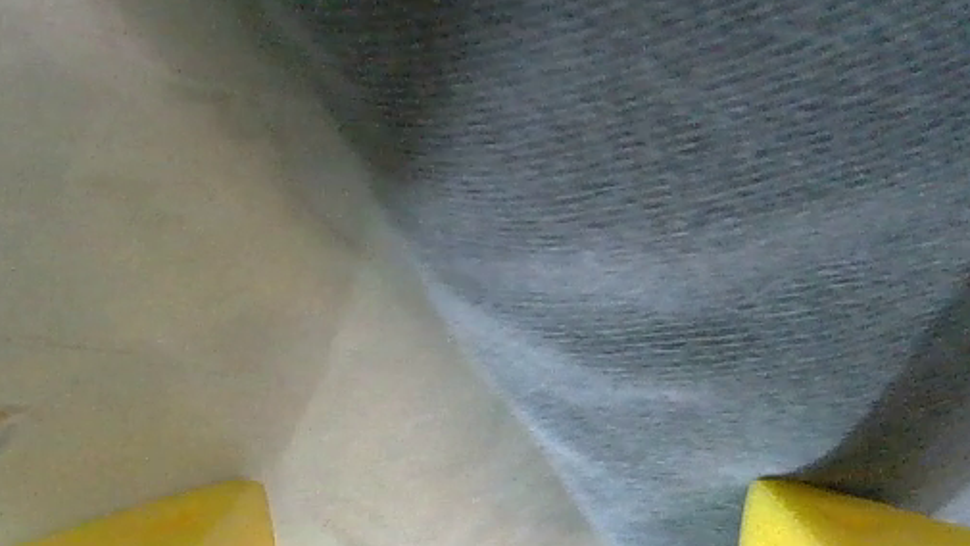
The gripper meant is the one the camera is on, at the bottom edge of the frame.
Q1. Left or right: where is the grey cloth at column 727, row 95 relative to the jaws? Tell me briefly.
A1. Right for the grey cloth.

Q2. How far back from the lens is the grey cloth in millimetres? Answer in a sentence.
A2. Its depth is about 63 millimetres.

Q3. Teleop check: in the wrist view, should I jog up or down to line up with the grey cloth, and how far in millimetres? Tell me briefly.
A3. Looks like 55 millimetres up.

